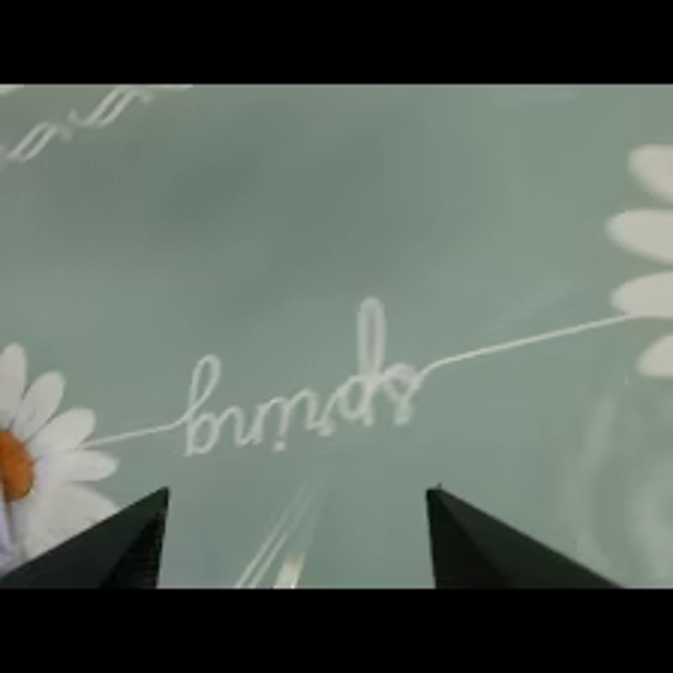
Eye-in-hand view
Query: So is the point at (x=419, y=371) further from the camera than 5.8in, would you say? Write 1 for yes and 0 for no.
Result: 1
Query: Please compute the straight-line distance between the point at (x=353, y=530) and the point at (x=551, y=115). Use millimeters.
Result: 165
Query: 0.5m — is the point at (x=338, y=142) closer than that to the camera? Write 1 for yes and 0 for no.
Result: 1
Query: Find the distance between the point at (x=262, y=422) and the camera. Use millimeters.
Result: 272
